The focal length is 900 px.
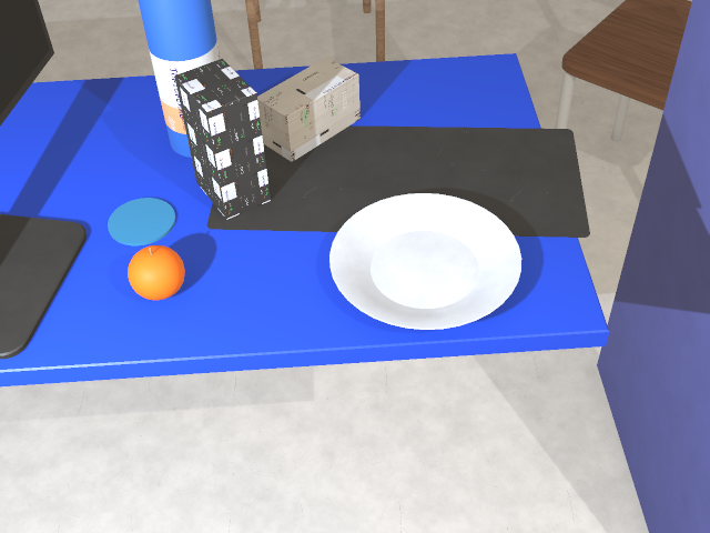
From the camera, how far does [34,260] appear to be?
1.096 m

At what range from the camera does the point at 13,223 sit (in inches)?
45.03

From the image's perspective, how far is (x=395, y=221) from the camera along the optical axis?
1.123m

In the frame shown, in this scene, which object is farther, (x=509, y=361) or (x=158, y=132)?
(x=509, y=361)

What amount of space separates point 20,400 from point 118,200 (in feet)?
3.245

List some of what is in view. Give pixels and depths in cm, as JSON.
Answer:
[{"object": "box", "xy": [308, 108], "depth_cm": 119.4}, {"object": "coaster", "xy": [141, 221], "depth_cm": 114.8}, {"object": "plate", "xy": [425, 261], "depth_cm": 108.1}]

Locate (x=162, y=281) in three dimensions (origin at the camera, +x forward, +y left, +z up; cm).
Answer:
(101.9, 21.9, -1.7)

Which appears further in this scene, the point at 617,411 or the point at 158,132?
the point at 617,411

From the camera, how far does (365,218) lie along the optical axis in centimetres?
111.5

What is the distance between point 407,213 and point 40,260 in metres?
0.456

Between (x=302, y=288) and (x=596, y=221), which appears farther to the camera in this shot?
(x=596, y=221)

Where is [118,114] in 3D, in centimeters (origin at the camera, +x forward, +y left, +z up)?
(131.7, 34.8, 22.2)

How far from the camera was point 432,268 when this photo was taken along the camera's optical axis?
3.522 feet

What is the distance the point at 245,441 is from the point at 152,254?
0.951 m

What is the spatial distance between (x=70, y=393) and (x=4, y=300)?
1002 millimetres

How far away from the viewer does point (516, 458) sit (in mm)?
1847

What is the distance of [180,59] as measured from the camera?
44.37 inches

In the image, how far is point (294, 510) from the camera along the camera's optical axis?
178.0 cm
